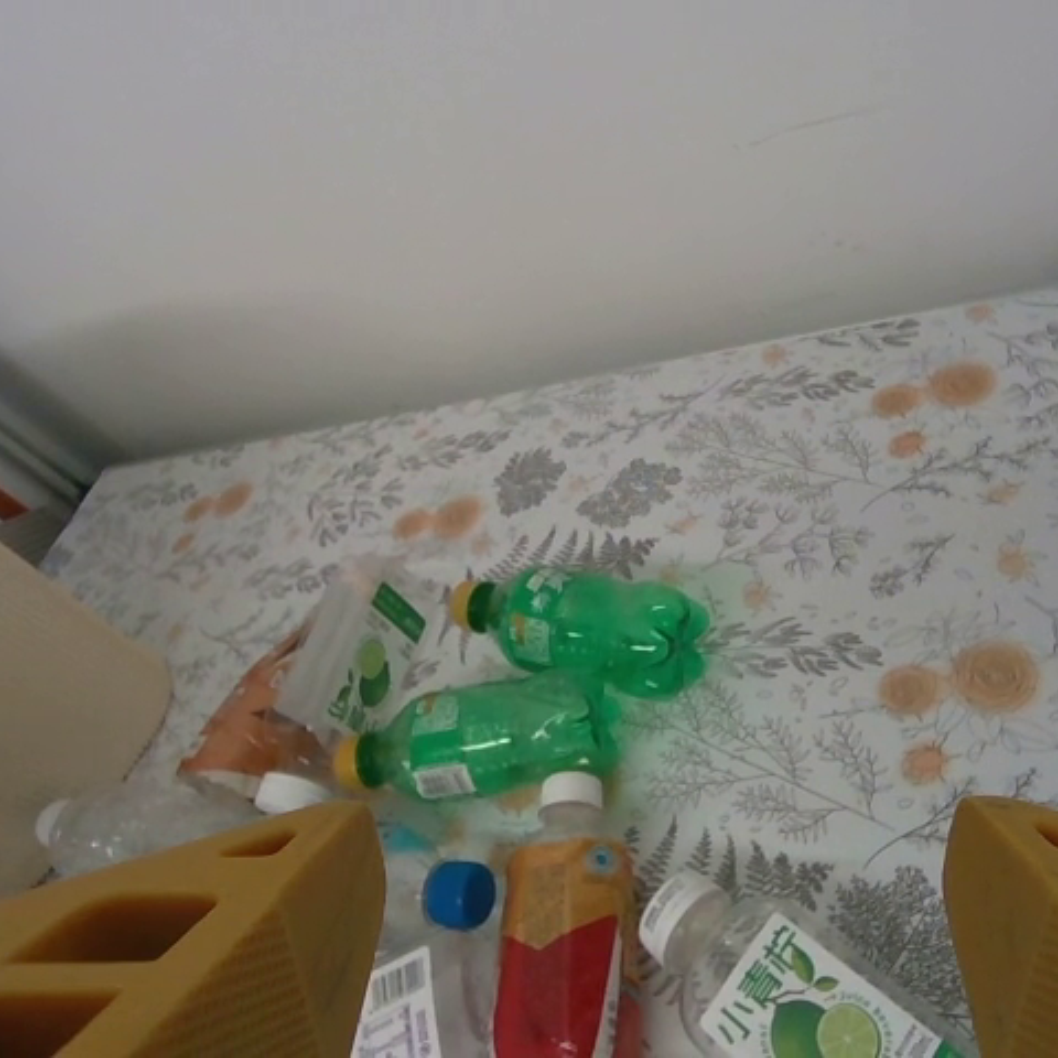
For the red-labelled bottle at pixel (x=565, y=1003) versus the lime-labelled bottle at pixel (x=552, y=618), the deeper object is the lime-labelled bottle.
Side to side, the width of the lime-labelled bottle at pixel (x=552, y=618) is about 5.2cm.
